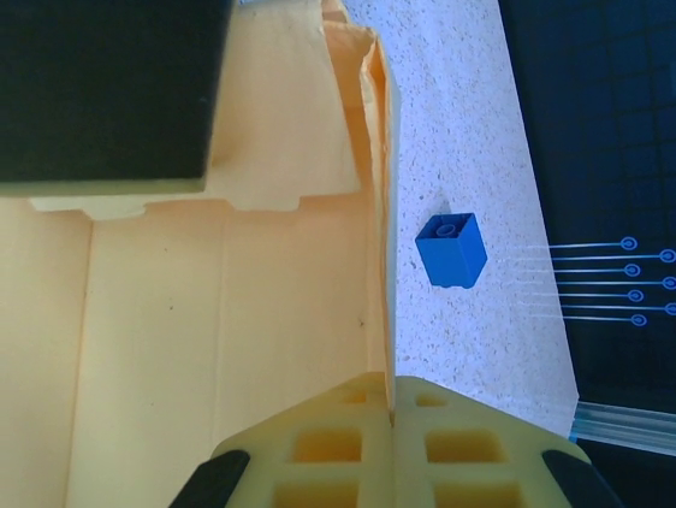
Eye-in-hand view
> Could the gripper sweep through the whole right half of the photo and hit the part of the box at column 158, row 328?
No.
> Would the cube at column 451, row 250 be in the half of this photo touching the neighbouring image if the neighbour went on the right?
Yes.
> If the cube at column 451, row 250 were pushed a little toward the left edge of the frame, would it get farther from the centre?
No.
